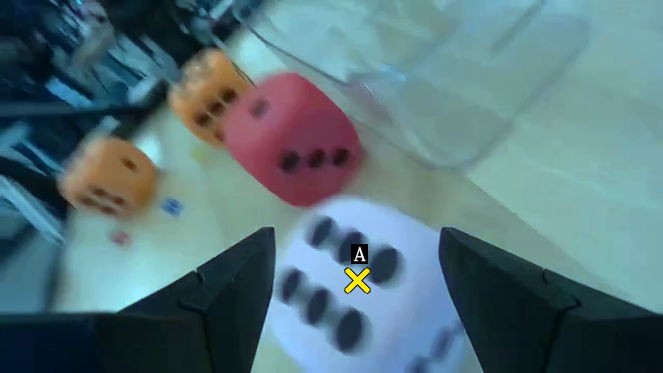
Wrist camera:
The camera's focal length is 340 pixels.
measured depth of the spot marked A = 14.1 cm
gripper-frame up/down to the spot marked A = 3.1 cm down
